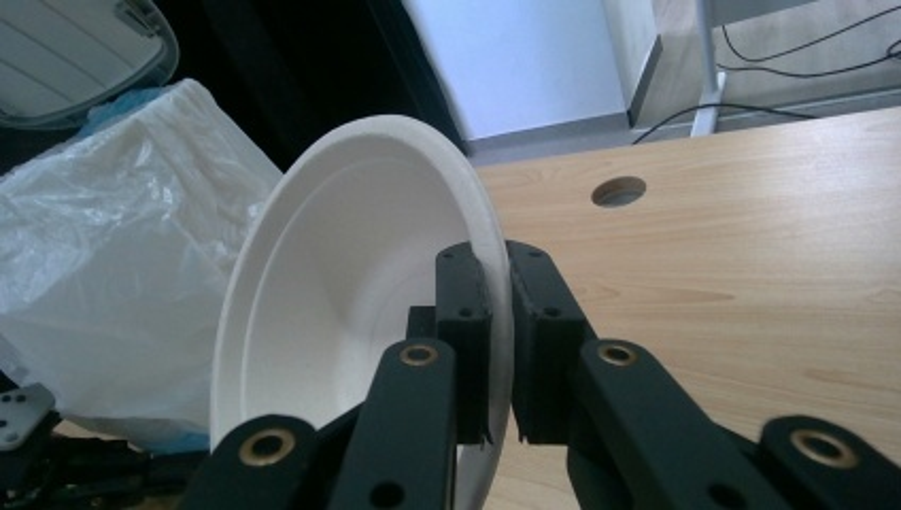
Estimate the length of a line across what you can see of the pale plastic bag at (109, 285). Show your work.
True size ≈ 21.3 cm
Edge pixels: (72, 419), (164, 94)
Apparent size = √((164 − 72)² + (419 − 94)²) = 338 px
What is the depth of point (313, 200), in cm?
19.6
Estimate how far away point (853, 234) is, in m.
0.291
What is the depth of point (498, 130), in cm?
201.5
